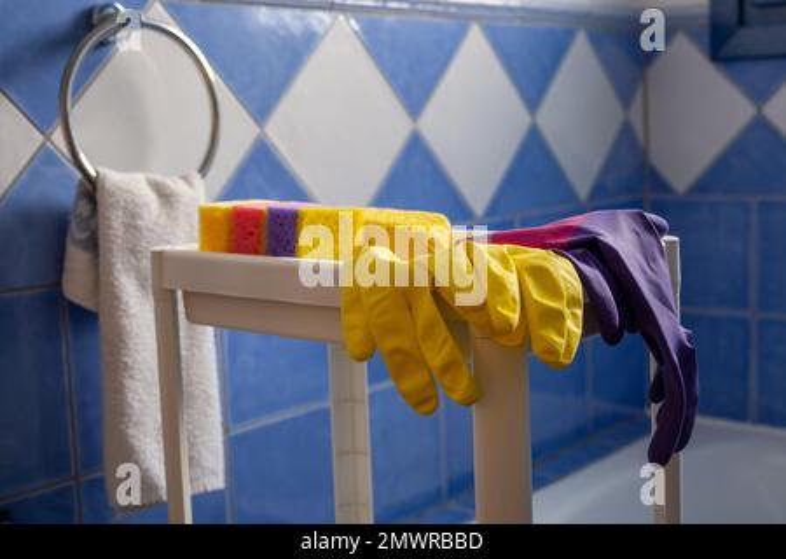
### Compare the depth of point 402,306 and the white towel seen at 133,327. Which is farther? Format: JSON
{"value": "white towel seen at 133,327"}

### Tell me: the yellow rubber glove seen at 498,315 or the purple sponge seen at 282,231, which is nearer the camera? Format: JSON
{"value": "yellow rubber glove"}

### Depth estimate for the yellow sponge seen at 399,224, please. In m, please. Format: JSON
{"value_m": 1.49}

